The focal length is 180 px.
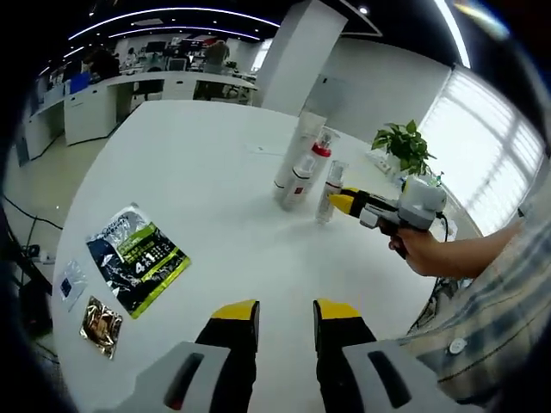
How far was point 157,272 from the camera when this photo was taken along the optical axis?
0.18m

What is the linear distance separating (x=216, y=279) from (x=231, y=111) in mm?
781

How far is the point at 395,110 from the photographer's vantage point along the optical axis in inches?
74.64

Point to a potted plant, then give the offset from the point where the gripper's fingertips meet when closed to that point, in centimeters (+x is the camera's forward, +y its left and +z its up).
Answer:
(405,151), offset (66.8, -67.3, 42.0)

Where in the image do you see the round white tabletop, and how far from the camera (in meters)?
[198, 181], 0.328 meters

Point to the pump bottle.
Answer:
[328,192]

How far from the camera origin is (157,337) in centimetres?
13.2

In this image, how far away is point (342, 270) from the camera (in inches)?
11.97

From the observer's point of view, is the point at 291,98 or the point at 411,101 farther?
the point at 291,98

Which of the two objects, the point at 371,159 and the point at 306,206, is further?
the point at 371,159

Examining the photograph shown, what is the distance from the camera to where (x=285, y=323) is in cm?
20.7

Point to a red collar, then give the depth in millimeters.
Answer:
[321, 150], 319 millimeters

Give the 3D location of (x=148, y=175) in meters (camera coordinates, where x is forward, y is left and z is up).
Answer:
(0.287, 0.274, 0.087)

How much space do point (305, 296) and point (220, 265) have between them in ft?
0.42

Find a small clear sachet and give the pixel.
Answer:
(70,282)

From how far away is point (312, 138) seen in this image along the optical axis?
0.969 ft

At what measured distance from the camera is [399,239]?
0.893 ft

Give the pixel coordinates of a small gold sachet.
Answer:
[101, 323]

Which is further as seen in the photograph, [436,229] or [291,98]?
[291,98]

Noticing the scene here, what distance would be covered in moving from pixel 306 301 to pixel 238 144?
455 millimetres

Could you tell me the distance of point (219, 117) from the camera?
61.5cm

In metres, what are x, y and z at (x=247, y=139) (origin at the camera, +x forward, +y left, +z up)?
(0.537, 0.116, 0.250)

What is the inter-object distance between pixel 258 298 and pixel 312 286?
85mm
